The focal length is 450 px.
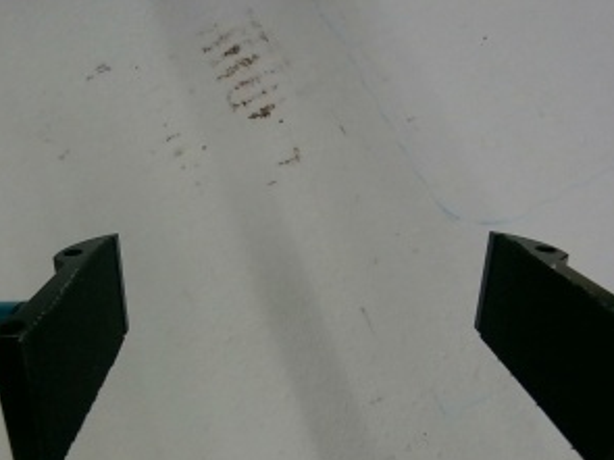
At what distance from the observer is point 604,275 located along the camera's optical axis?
10.08 inches

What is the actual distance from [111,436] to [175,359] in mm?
50

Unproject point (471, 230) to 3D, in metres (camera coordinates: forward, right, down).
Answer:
(0.257, 0.088, 0.000)

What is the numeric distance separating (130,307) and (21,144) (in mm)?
120

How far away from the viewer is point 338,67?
10.81 inches

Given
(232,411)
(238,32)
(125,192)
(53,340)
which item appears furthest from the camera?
(238,32)

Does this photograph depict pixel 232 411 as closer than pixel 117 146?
Yes

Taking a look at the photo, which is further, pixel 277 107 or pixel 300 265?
pixel 277 107

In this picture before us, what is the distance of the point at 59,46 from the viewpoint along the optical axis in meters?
0.266

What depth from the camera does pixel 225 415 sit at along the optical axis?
0.738ft

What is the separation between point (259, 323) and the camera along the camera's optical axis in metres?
0.237

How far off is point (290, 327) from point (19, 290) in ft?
0.492

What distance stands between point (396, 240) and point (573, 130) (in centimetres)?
12.2

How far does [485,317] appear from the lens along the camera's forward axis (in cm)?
11.3

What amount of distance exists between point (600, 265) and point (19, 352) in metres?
0.277

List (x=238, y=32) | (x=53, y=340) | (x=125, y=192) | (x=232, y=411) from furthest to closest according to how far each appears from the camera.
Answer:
(x=238, y=32)
(x=125, y=192)
(x=232, y=411)
(x=53, y=340)

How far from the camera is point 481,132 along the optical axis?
0.888ft

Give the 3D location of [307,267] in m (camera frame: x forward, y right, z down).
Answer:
(0.245, -0.001, 0.020)

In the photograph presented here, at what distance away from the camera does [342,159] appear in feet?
0.857

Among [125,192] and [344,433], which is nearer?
[344,433]

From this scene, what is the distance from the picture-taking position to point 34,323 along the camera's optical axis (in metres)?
0.063

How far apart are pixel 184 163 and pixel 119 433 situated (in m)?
0.148

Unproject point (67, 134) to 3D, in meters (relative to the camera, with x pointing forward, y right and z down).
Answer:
(0.254, -0.142, -0.057)
